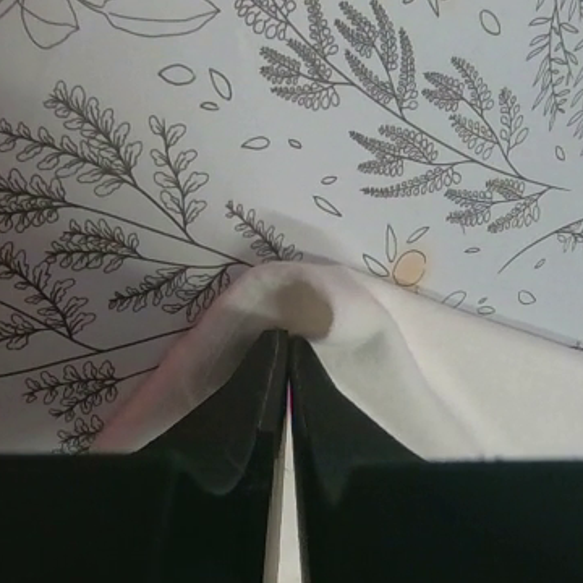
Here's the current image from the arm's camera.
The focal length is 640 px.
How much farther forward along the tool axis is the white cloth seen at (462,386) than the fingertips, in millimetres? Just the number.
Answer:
14
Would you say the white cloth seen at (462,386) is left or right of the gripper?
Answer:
right
